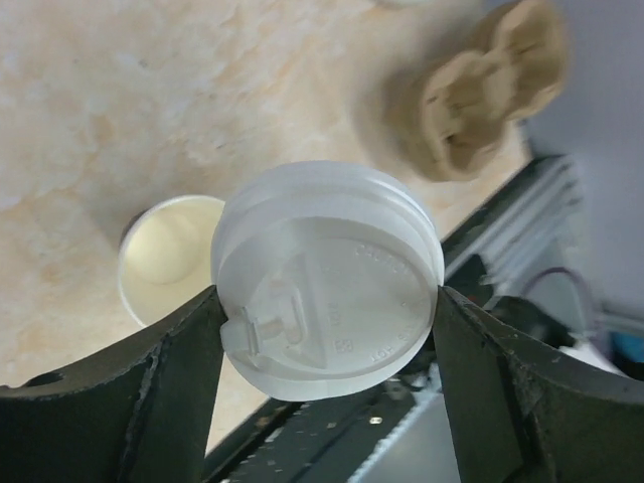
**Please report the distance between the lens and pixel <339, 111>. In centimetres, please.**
It's about 42.0 cm away.

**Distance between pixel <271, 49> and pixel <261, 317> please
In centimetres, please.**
Straight line: 31.5 cm.

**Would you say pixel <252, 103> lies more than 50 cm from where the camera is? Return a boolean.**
False

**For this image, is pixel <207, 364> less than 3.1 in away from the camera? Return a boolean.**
False

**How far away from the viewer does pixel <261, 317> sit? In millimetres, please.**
It's about 127 mm away.

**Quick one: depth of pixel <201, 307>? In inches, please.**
Somewhere near 4.7 in.

